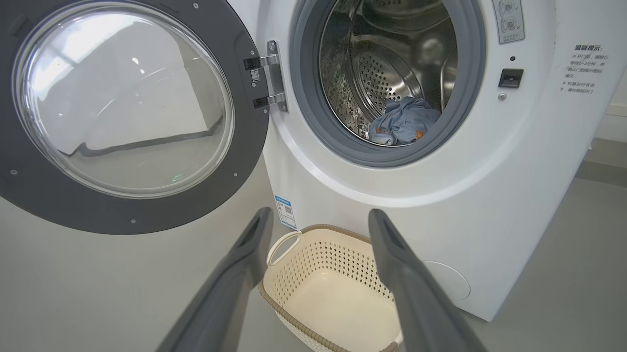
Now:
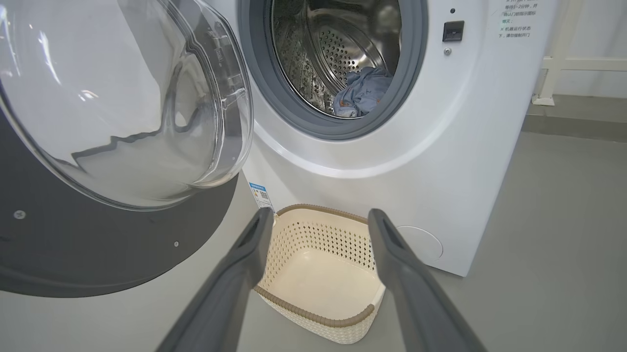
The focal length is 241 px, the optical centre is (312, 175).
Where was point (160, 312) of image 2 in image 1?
[174, 315]
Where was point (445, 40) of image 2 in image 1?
[500, 85]
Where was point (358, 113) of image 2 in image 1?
[395, 142]
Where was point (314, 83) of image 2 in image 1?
[349, 105]
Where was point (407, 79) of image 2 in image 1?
[456, 118]
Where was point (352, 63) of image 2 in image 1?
[389, 90]
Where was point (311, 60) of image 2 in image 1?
[349, 83]
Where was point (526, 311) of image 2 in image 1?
out of view
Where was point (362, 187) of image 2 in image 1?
[392, 216]
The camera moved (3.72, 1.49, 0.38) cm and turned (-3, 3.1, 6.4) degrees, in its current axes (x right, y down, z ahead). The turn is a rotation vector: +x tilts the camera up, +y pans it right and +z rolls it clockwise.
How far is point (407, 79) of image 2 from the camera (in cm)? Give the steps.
In image 1: (456, 118)
Lens distortion: small
Without the rotation = (456, 118) rotated by (3, -3.1, -6.4) degrees = (433, 92)
Parallax in x = 433 - 407 = 26 px
Pixels from centre = 433 - 312 = 121 px
Depth = (focal length · move right - pixels from centre · move ahead) / parallax = (241 · 3.72 - 121 · 0.38) / 26 = (896.52 - 45.98) / 26 = 850.54 / 26 = 32.7 cm
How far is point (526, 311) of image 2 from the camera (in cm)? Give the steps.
In image 1: out of view, so can't triangulate
Depth by eye ≈ 39.9 cm
